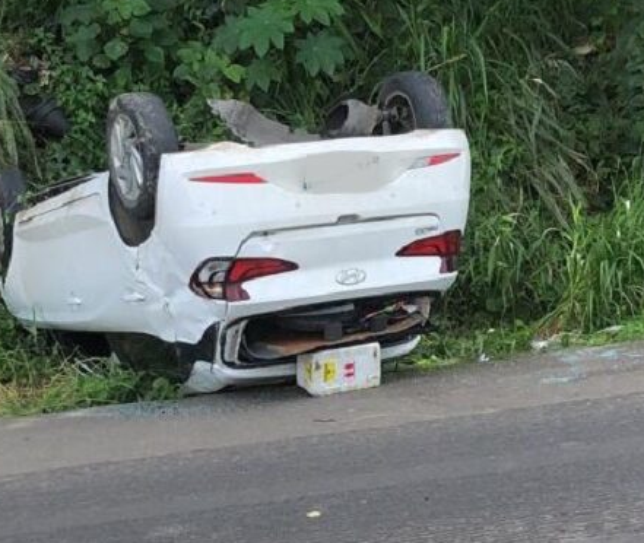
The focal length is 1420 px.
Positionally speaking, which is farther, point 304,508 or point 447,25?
point 447,25

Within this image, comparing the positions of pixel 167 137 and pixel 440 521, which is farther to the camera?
pixel 167 137

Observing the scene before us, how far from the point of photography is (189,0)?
929 cm

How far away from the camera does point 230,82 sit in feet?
29.0

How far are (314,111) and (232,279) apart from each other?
135 inches

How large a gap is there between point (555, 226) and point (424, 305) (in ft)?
7.60

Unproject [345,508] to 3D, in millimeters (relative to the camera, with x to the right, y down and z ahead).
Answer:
(85, 861, 5154)

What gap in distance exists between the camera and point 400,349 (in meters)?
6.73

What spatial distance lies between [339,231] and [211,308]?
624 mm

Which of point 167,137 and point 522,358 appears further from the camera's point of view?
point 522,358

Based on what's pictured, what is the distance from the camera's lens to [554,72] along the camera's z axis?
9517mm

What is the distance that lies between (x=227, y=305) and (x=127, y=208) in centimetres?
68

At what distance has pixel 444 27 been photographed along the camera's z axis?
9.45m

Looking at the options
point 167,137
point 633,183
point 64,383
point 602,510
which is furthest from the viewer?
point 633,183

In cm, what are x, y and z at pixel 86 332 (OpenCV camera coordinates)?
(-119, 31, 718)

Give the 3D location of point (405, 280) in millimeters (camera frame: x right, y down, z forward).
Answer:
(358, 41, 6077)

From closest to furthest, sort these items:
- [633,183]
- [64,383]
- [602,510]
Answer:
[602,510] < [64,383] < [633,183]

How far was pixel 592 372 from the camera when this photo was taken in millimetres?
6778

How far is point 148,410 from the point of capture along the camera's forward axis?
6.65 metres

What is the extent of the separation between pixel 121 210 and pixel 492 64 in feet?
12.8

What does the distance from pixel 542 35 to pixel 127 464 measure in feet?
16.9

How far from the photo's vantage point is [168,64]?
907cm

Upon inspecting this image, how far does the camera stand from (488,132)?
9.00 metres
